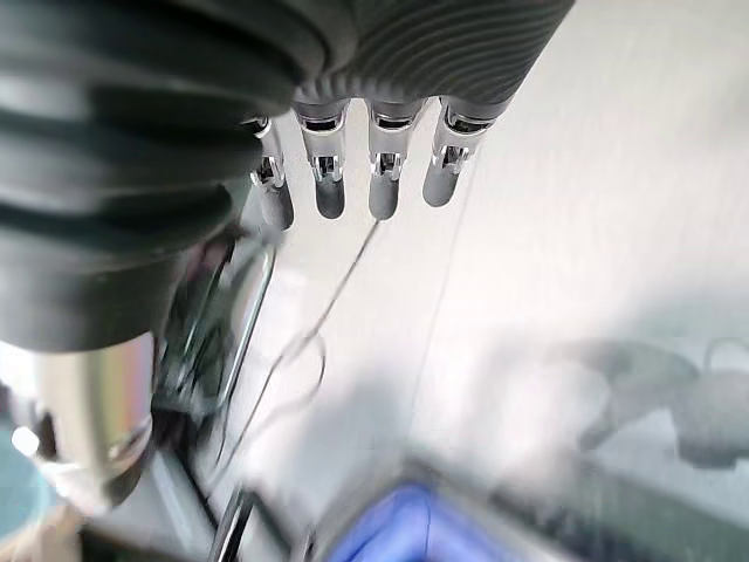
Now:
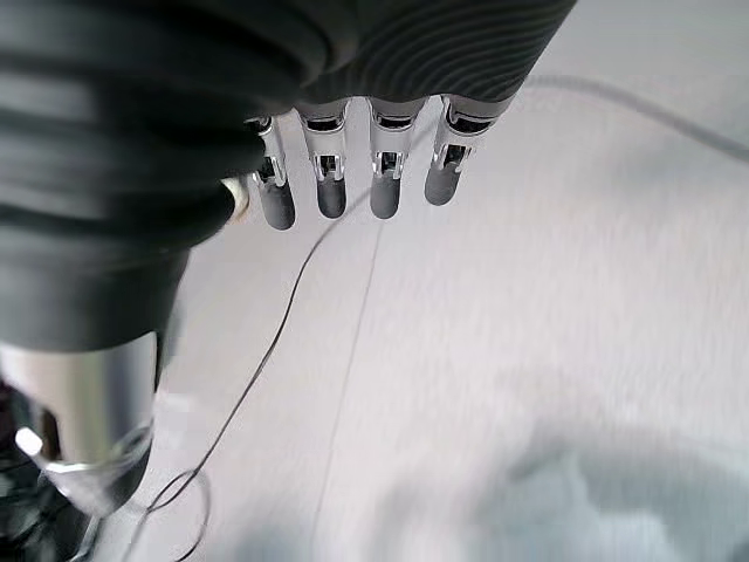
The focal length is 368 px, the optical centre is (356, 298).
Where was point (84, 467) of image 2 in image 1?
on the gripper
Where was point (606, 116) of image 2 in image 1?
out of view
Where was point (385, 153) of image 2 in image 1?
on the gripper
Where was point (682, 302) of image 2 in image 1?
out of view
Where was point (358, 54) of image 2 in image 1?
on the gripper
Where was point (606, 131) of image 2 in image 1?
out of view
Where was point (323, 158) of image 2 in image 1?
on the gripper
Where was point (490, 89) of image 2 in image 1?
on the gripper
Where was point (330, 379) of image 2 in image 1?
[436, 250]
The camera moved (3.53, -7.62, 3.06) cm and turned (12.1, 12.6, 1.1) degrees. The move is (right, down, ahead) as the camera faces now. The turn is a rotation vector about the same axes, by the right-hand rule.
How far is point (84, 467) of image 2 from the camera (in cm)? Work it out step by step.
Same point in image 1: it moves with the camera, so can't triangulate
Depth by eye ≈ 6.1 cm
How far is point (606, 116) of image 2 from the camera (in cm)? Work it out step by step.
Same point in image 1: out of view, so can't triangulate
Depth by eye ≈ 48.3 cm
